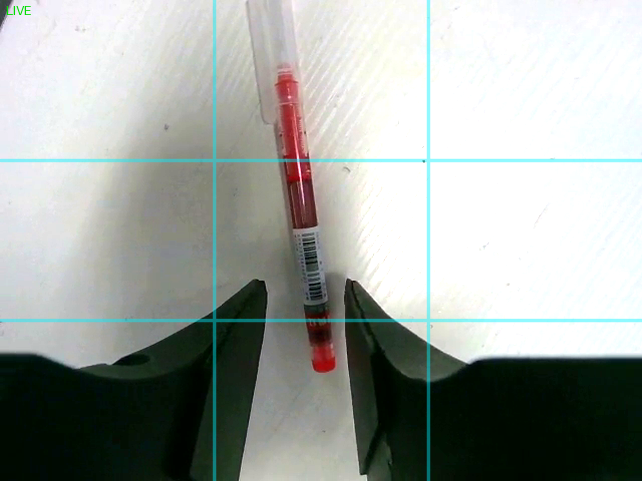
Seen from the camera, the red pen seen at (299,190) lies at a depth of 14 centimeters.
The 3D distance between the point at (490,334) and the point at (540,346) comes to 2 centimeters.
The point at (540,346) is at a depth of 16 centimeters.
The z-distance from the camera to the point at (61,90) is 14 centimeters.
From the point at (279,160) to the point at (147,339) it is 9 centimeters.
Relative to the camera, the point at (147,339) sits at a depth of 16 centimeters.
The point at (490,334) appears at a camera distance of 16 centimeters.
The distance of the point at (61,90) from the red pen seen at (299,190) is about 10 centimeters.
